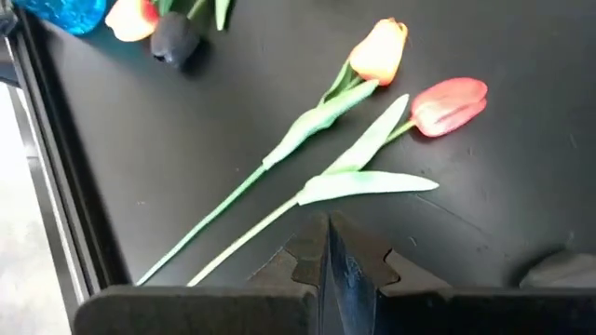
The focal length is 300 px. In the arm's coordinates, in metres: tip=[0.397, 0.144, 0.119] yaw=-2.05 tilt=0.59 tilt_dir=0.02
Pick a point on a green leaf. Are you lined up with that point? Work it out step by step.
Green leaf: pixel (318, 119)
Spot straight below the gripper: (364, 221)
Error right in the picture ≈ -0.028 m
Error up in the picture ≈ 0.074 m
Picture right, in the arm's axes = (cos(yaw), sin(yaw)) = (cos(-2.05), sin(-2.05)) = (-0.461, -0.887)
Picture up, in the arm's axes = (-sin(yaw), cos(yaw)) = (0.887, -0.461)
Move = error right × picture right + error up × picture up = -0.028 × (-0.461, -0.887) + 0.074 × (0.887, -0.461) = (0.079, -0.009) m
Goal = tip + move = (0.397, 0.144) + (0.079, -0.009) = (0.476, 0.135) m
Distance to move = √(0.079² + (-0.009)²) = 0.080 m
Lined up (within 0.02 m)? 0.080 ≥ 0.02, so no
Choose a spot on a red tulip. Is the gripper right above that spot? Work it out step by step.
Red tulip: pixel (445, 106)
Spot straight below the gripper: (364, 221)
Error right in the picture ≈ 0.057 m
Error up in the picture ≈ 0.072 m
Picture right, in the arm's axes = (cos(yaw), sin(yaw)) = (cos(-2.05), sin(-2.05)) = (-0.461, -0.887)
Picture up, in the arm's axes = (-sin(yaw), cos(yaw)) = (0.887, -0.461)
Move = error right × picture right + error up × picture up = 0.057 × (-0.461, -0.887) + 0.072 × (0.887, -0.461) = (0.038, -0.084) m
Goal = tip + move = (0.397, 0.144) + (0.038, -0.084) = (0.435, 0.060) m
Distance to move = √(0.038² + (-0.084)²) = 0.092 m
Lined up (within 0.02 m)? 0.092 ≥ 0.02, so no
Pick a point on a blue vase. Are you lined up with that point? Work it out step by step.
Blue vase: pixel (75, 14)
Spot straight below the gripper: (364, 221)
Error right in the picture ≈ -0.267 m
Error up in the picture ≈ 0.199 m
Picture right, in the arm's axes = (cos(yaw), sin(yaw)) = (cos(-2.05), sin(-2.05)) = (-0.461, -0.887)
Picture up, in the arm's axes = (-sin(yaw), cos(yaw)) = (0.887, -0.461)
Move = error right × picture right + error up × picture up = -0.267 × (-0.461, -0.887) + 0.199 × (0.887, -0.461) = (0.300, 0.145) m
Goal = tip + move = (0.397, 0.144) + (0.300, 0.145) = (0.697, 0.289) m
Distance to move = √(0.300² + 0.145²) = 0.333 m
Lined up (within 0.02 m)? 0.333 ≥ 0.02, so no
